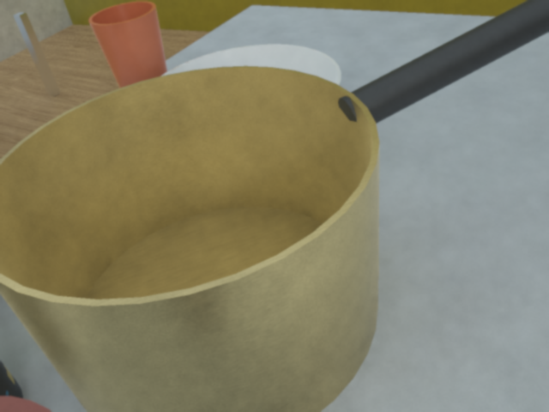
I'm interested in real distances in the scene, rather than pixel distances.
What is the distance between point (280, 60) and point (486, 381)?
377 mm

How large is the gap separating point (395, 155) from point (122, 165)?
0.218 meters

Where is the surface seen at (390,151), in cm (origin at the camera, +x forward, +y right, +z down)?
(44.0, 9.8, -4.6)

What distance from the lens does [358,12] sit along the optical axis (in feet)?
2.344

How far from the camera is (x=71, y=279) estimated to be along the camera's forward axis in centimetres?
33.5

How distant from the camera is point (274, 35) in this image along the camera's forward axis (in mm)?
691

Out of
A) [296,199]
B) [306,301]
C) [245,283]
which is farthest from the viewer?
[296,199]

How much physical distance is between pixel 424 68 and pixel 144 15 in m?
0.307

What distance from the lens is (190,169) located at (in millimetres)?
380

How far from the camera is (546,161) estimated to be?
399mm

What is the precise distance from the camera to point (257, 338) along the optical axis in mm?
209

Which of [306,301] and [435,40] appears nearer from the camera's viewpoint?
[306,301]

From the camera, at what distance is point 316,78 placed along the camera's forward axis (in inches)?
12.00

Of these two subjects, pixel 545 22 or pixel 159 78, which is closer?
pixel 545 22

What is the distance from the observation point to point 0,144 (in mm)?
2121

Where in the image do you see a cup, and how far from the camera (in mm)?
[130,41], 495 mm

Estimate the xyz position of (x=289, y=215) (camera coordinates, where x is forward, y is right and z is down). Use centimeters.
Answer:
(38.6, 1.1, 0.7)

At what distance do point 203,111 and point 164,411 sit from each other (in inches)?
7.82
